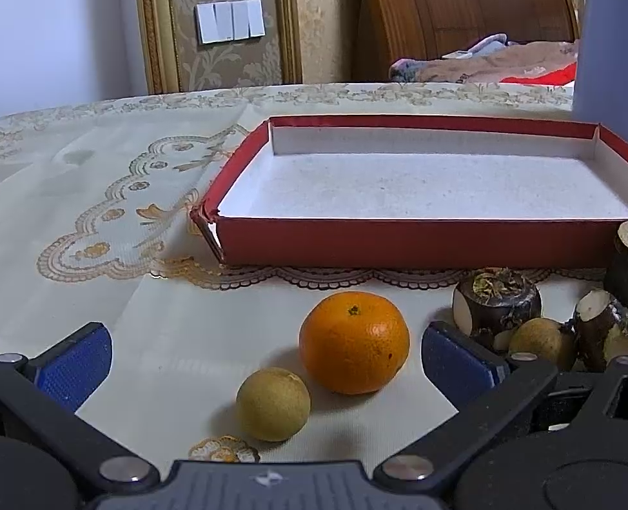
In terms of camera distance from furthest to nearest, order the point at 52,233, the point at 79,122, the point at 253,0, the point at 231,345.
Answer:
the point at 253,0, the point at 79,122, the point at 52,233, the point at 231,345

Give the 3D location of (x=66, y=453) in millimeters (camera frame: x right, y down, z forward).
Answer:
(-36, 31, 62)

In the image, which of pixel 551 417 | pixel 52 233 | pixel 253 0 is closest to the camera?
pixel 551 417

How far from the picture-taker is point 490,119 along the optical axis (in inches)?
15.56

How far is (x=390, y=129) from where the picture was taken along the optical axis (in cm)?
40.4

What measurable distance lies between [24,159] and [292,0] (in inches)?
32.50

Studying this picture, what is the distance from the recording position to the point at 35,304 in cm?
23.7

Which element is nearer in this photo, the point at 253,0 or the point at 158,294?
the point at 158,294

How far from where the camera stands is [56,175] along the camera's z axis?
1.346 feet

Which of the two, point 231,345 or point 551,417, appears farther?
point 231,345

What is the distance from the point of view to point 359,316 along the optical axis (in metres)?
0.182

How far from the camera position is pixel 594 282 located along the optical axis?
0.790 feet

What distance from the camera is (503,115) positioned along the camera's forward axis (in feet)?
1.758

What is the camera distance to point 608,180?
13.88 inches

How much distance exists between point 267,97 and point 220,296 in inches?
18.33

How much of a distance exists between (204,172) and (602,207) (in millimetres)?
320

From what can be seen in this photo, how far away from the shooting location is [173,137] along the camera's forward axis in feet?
1.629

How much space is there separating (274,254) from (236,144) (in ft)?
0.726

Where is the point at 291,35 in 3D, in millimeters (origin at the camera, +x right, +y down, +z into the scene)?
(-47, -532, 1093)

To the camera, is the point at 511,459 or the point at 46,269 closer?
the point at 511,459

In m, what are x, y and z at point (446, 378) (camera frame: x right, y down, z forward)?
(0.035, 0.033, 0.122)

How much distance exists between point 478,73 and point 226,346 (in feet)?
3.848

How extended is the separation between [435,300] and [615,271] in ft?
0.334
